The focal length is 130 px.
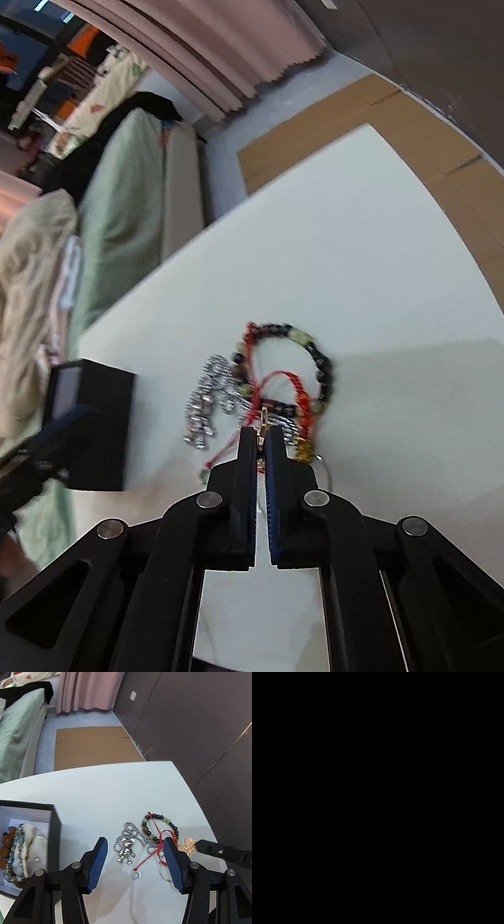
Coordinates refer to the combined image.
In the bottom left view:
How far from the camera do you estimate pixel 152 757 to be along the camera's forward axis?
950 millimetres

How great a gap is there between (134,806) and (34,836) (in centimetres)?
17.0

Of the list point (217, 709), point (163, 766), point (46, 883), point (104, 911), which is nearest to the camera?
point (46, 883)

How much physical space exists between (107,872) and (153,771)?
230mm

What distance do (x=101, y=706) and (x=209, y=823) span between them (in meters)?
1.607

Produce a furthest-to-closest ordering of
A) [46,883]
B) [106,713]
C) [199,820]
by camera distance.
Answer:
[106,713], [199,820], [46,883]

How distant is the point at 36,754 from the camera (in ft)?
2.612

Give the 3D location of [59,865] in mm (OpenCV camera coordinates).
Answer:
(-95, 92, 148)

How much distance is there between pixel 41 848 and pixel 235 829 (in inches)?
26.99

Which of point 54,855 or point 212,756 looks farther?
point 212,756

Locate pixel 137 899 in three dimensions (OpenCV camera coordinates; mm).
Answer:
(15, 146, 147)

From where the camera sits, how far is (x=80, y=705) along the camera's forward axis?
1.183m

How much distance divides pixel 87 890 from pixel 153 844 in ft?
0.513

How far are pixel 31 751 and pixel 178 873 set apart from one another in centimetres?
80.2

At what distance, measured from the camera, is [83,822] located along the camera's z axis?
19.3cm

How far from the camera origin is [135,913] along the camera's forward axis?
133mm

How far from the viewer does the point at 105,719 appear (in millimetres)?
1286

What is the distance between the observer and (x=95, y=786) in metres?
0.234

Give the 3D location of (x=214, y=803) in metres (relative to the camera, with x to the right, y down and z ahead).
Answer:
(0.437, 0.021, 0.541)

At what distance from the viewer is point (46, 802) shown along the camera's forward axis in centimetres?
19.2

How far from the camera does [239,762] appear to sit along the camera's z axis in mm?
386

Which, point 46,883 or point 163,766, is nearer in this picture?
point 46,883

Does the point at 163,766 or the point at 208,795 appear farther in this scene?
the point at 208,795
